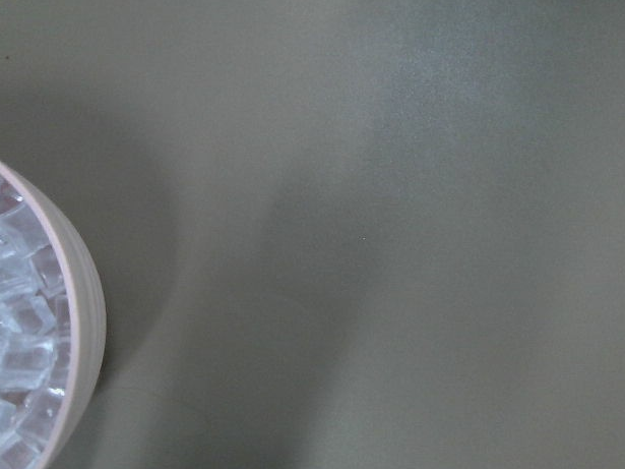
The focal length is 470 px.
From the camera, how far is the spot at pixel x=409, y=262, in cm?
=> 29.0
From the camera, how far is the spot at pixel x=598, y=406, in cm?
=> 28.1
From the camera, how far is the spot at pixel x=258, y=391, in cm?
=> 28.8
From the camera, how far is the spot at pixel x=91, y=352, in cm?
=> 21.9
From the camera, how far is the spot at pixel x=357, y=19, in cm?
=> 30.2
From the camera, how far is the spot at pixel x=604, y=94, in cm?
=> 29.4
